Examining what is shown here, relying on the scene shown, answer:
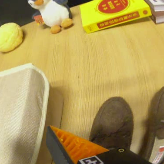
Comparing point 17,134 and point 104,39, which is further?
point 104,39

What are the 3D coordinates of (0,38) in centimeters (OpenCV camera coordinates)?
(-37.8, -24.8, 57.7)

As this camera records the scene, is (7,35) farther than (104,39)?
Yes

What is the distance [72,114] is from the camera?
0.384 metres

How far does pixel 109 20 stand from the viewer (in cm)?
47.7

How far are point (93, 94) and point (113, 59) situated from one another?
14.1 centimetres

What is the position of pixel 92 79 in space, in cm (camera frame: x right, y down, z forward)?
(3.2, -0.8, 42.9)

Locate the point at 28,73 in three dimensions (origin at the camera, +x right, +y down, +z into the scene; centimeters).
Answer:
(-10.7, -2.0, 27.0)

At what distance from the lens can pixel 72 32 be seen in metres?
0.566

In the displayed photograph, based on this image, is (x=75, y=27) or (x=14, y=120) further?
(x=75, y=27)

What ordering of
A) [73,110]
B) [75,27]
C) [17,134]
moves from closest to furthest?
[17,134]
[73,110]
[75,27]

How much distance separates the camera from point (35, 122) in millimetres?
230

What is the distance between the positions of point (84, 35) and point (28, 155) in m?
0.486

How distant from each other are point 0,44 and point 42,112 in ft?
1.785

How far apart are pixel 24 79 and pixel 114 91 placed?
240mm

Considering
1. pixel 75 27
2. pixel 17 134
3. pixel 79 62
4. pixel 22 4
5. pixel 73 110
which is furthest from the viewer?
pixel 22 4

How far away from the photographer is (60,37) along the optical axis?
57.6 centimetres

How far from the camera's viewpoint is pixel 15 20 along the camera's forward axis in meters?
0.861

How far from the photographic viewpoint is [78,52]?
504 millimetres

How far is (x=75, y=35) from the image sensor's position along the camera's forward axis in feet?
1.800

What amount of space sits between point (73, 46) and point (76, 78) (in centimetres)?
15.8

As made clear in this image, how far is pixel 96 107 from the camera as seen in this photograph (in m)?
0.377

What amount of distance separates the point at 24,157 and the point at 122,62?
37.5cm
